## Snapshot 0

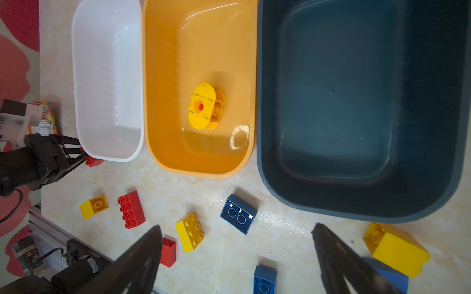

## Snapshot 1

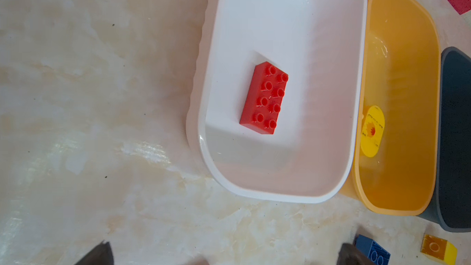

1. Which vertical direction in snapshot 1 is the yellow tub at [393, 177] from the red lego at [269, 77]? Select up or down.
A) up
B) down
B
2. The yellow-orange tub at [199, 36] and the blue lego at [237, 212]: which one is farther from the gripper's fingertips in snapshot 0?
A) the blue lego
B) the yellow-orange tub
B
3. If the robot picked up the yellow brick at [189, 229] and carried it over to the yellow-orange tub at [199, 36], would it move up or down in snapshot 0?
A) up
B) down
A
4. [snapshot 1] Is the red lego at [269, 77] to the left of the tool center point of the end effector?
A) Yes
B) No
B
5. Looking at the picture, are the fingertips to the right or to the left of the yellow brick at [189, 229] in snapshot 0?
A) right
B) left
A
